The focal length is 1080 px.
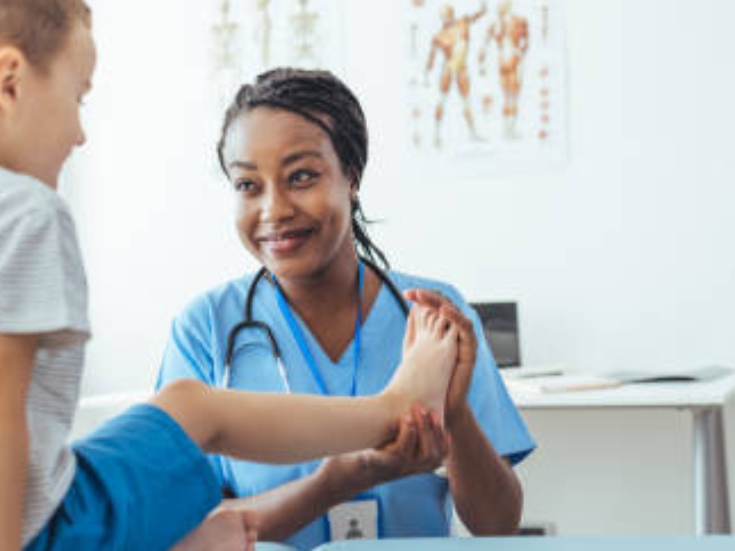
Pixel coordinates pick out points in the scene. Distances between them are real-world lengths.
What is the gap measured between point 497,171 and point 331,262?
159cm

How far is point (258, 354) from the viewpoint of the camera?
4.50ft

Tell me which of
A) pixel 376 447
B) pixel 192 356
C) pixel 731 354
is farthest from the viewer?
pixel 731 354

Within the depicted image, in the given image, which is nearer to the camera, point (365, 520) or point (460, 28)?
point (365, 520)

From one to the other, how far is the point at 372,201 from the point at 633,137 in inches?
27.5

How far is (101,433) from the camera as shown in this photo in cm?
90

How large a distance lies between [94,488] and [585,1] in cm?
235

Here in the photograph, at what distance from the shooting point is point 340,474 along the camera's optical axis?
1.22m

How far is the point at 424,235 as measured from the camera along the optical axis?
2955 mm

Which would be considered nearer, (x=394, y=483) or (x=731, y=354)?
(x=394, y=483)

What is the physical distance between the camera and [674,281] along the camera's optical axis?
2797 mm

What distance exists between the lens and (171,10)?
3.17 m

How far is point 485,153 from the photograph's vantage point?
9.59 ft

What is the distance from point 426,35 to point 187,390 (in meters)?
2.16

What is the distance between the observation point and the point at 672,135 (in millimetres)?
2807

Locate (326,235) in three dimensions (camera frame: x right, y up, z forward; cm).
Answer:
(-5, 5, 136)

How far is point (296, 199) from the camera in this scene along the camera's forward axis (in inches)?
53.0

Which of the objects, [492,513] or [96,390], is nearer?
[492,513]

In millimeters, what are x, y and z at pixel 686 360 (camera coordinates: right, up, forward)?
(797, -216, 2795)

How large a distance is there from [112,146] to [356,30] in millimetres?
799

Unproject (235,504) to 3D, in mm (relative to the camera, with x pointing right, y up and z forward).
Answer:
(-156, -270, 1264)

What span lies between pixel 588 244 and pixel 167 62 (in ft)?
4.30

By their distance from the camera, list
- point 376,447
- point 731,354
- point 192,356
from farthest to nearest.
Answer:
1. point 731,354
2. point 192,356
3. point 376,447
